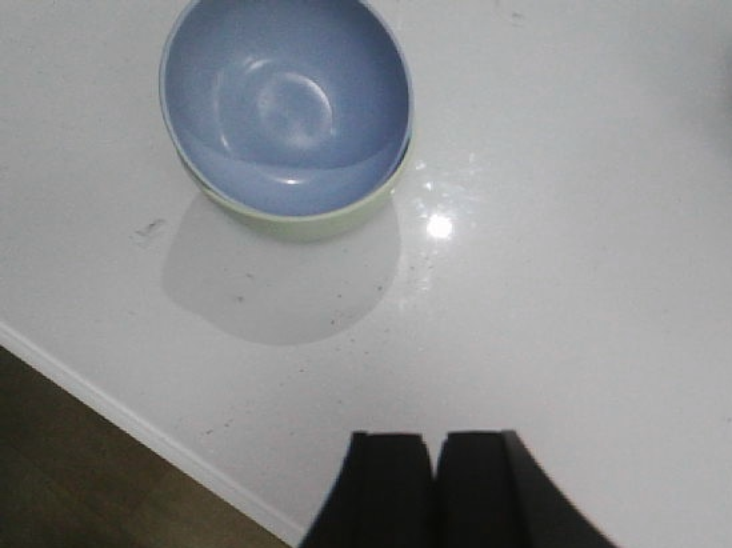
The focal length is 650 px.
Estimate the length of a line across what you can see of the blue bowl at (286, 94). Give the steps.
True size ≈ 13.3 cm
Edge pixels: (163, 113), (411, 113)
Size in pixels = 411 - 163 = 248 px
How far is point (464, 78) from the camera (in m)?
0.473
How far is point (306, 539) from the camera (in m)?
0.085
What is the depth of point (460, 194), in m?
0.430
